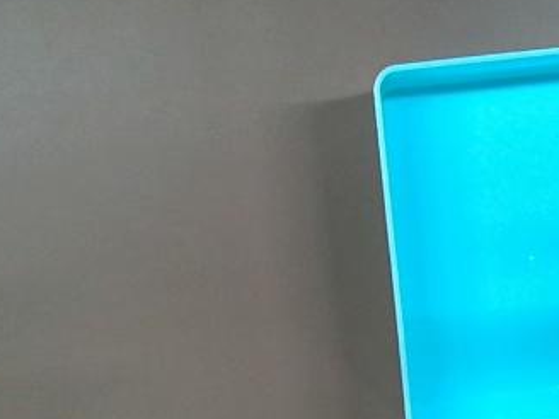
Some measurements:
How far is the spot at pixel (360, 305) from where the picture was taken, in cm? 54.1
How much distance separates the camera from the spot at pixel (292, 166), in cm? 53.3
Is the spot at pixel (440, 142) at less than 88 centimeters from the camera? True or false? true
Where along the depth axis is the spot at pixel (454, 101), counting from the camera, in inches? 20.3
